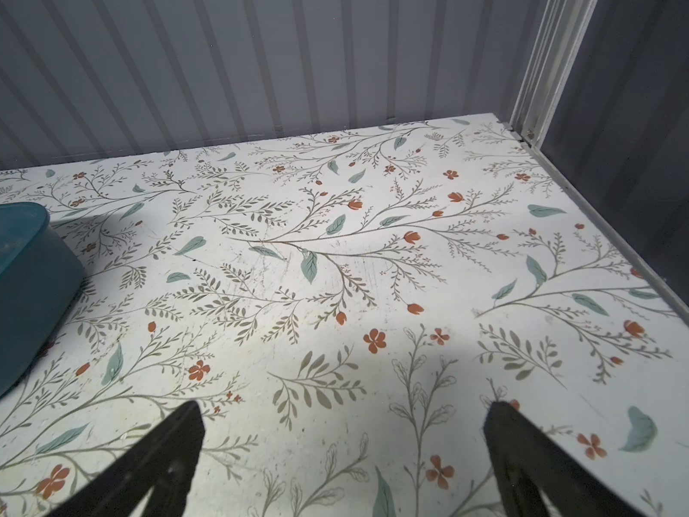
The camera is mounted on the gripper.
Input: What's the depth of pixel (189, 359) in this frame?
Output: 21.8cm
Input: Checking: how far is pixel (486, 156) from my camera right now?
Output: 35.2cm
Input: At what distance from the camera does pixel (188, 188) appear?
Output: 37.1cm
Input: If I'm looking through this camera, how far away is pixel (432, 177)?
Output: 33.5cm
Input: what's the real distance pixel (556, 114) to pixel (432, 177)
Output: 20.5cm
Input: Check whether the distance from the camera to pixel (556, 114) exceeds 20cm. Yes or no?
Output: yes
